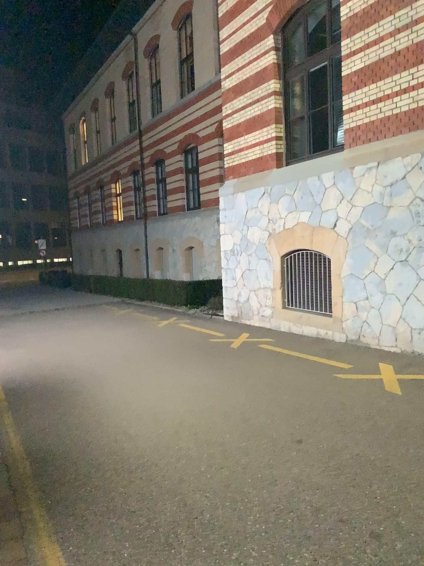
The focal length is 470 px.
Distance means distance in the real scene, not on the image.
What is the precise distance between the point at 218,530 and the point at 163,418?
76.2 inches

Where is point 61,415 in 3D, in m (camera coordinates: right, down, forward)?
(-1.50, 1.40, 4.72)

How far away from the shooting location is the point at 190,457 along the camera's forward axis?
367cm

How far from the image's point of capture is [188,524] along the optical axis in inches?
110

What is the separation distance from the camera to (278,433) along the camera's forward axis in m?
4.01

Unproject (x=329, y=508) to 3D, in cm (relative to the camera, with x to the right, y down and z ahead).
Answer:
(71, 139, 282)

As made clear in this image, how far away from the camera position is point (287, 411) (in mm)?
4492

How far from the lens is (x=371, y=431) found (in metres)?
3.88

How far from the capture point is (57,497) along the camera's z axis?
3.22 m

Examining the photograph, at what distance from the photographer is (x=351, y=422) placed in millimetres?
4098

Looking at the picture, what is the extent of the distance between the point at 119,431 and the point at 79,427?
0.43 metres

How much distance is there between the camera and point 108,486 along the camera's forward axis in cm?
331

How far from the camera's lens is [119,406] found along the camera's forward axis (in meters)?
4.93

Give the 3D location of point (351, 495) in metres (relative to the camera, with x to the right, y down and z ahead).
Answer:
(0.88, 1.37, 2.95)
